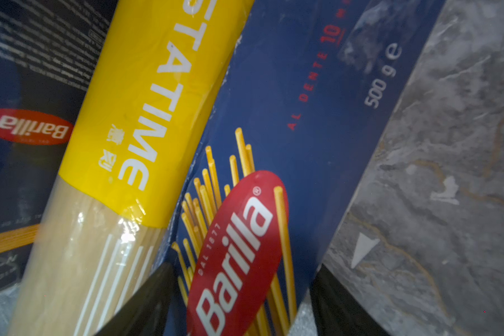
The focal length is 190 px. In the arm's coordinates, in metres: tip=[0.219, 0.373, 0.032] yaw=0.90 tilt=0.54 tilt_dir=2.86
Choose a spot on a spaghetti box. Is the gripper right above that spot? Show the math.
Spaghetti box: at (287, 101)
Going straight down, the gripper lands at: (235, 272)
Gap right in the image ≈ 0.025 m
Gap up in the image ≈ 0.072 m
Image right, in the arm's axes = (cos(yaw), sin(yaw)) = (cos(0.90), sin(0.90)) = (0.622, 0.783)
Image up, in the arm's axes = (-sin(yaw), cos(yaw)) = (-0.783, 0.622)
Move = gap right × image right + gap up × image up = 0.025 × (0.622, 0.783) + 0.072 × (-0.783, 0.622) = (-0.041, 0.064) m
Target = tip + move = (0.219, 0.373) + (-0.041, 0.064) = (0.178, 0.437) m
Distance to move = √((-0.041)² + 0.064²) = 0.076 m
Lined up (within 0.02 m)? 0.076 ≥ 0.02, so no
